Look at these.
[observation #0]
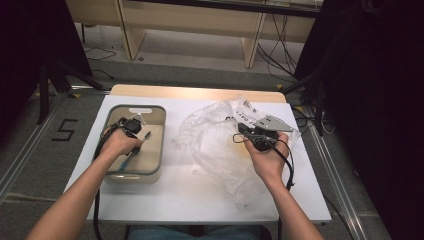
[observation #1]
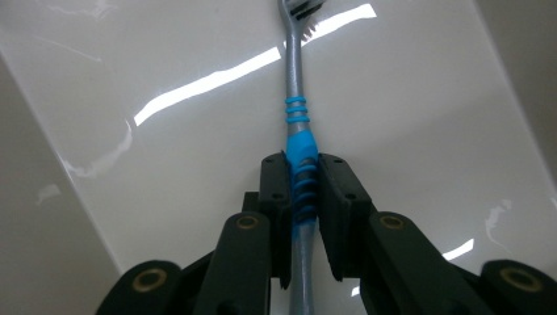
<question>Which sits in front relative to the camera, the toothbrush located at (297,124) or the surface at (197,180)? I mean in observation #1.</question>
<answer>The toothbrush located at (297,124).</answer>
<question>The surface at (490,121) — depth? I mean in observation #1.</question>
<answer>11.0 cm.</answer>
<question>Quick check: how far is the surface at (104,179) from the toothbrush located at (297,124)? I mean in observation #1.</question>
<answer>8.6 cm.</answer>
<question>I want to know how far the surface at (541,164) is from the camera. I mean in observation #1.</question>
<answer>11.0 cm.</answer>
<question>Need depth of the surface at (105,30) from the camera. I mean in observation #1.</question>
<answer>11.3 cm.</answer>
